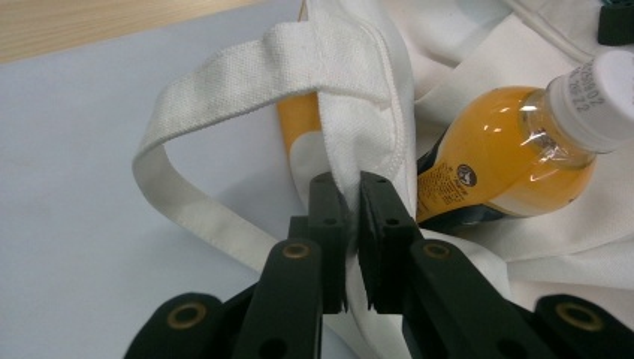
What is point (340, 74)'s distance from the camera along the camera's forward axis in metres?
0.097

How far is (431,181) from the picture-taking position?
0.572 feet

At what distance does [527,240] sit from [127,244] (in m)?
0.246

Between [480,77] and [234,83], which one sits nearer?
[234,83]

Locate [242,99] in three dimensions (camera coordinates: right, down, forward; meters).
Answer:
(-0.021, -0.022, 0.090)

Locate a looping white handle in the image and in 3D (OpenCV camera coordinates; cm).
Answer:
[195,112], at (-3.5, -1.9, 9.3)

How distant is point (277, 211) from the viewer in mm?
233

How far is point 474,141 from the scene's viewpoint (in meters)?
0.140

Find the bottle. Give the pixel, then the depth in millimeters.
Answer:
[500, 157], 133 millimeters

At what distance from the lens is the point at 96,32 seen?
0.276 meters

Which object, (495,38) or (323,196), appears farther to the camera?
(495,38)

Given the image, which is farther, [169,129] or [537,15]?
[537,15]

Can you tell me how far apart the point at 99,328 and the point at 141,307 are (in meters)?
0.024

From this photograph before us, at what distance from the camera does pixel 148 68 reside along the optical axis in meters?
0.254

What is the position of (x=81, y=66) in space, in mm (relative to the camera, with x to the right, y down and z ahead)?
(-178, -86, 243)

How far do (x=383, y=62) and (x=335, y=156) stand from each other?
0.040 meters

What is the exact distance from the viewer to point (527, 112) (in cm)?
12.9

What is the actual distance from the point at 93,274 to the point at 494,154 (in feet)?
0.760

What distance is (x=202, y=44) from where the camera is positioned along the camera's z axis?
27.1 cm
